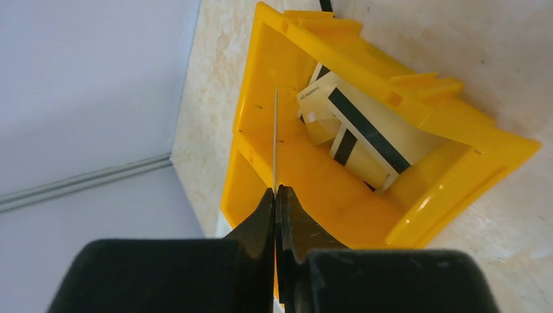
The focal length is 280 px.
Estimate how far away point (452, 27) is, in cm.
17.4
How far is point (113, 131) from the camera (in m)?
0.609
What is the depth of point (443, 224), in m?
0.179
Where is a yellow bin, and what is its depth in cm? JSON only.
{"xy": [460, 178], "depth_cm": 15.5}
